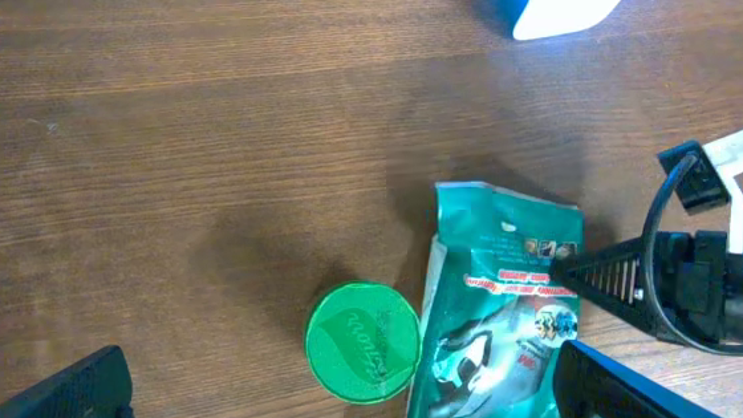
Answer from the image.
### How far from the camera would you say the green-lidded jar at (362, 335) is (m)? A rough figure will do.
The depth of the green-lidded jar at (362, 335) is 0.24 metres.

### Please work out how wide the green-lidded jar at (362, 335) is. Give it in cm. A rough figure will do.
The real-world width of the green-lidded jar at (362, 335) is close to 6 centimetres.

